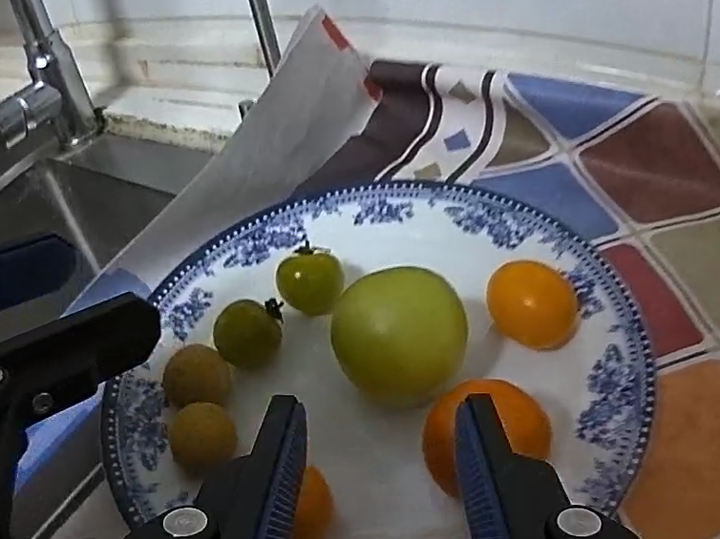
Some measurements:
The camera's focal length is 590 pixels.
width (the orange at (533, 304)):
34mm
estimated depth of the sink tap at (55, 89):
441mm
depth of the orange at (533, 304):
213mm
